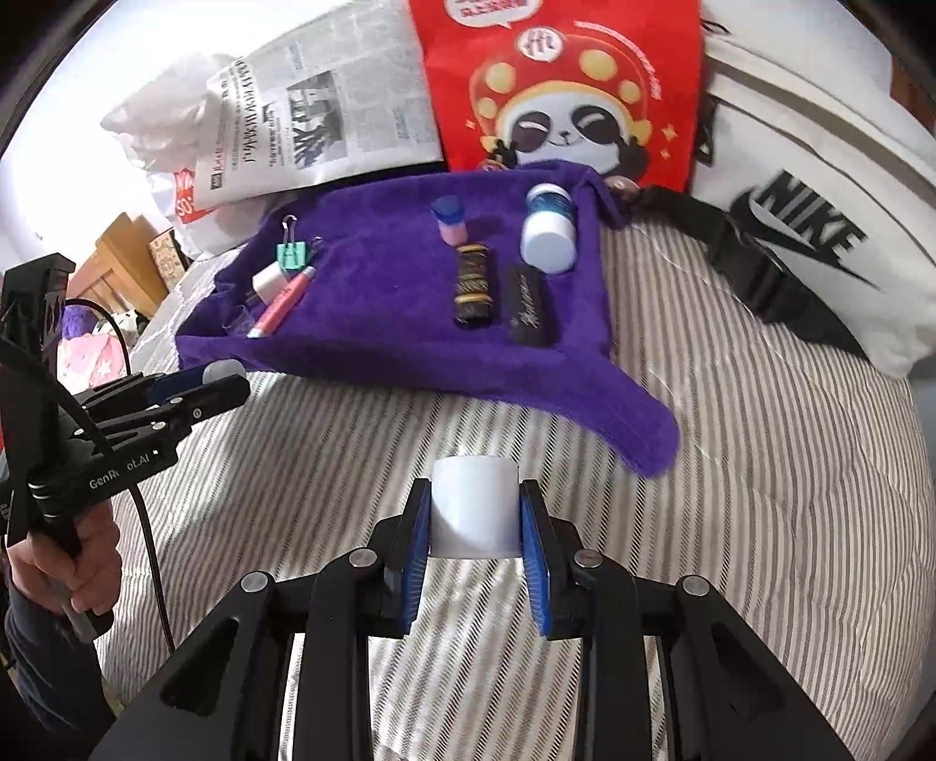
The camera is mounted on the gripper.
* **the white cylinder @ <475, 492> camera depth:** 10.3 cm
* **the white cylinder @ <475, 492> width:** 2.7 cm
